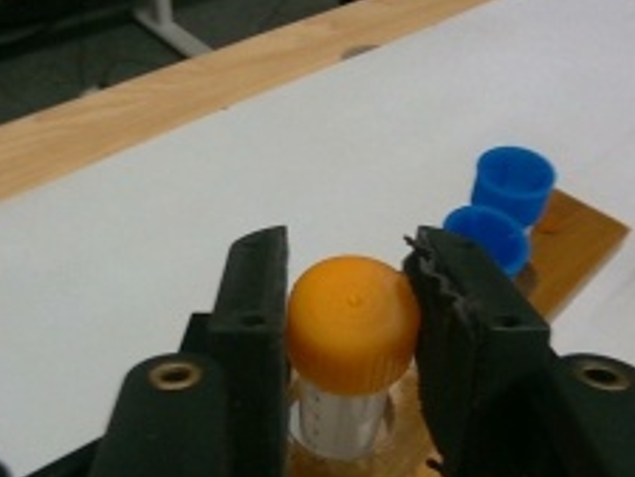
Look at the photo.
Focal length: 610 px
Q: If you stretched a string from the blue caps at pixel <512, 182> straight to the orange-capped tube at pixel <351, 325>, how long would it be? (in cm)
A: approx. 6.7 centimetres
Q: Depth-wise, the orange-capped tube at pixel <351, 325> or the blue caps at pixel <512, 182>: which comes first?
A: the orange-capped tube
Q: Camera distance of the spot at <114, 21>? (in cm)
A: approx. 184.0 centimetres
